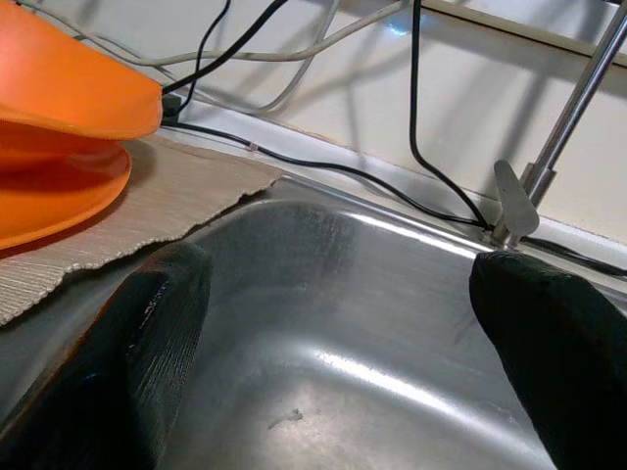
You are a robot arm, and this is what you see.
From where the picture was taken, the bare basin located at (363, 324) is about 16.4 in away.
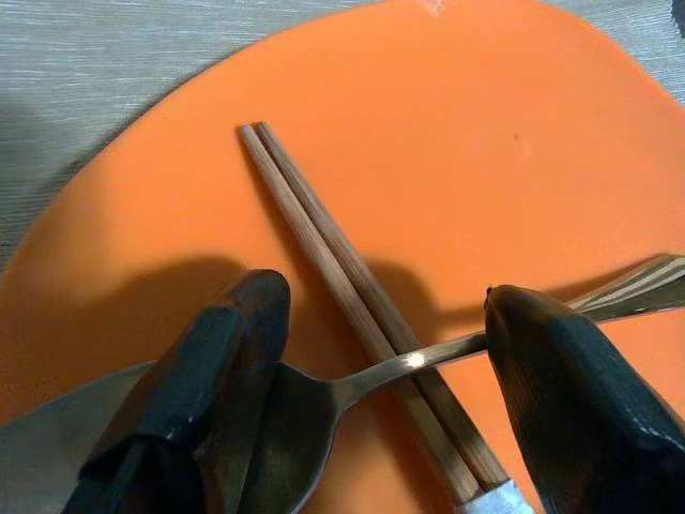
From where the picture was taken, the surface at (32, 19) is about 5.6 in away.
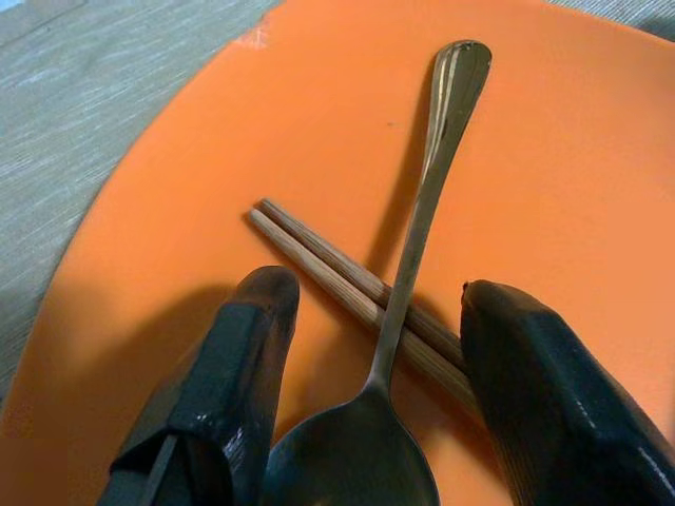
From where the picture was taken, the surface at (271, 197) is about 5.1 in away.
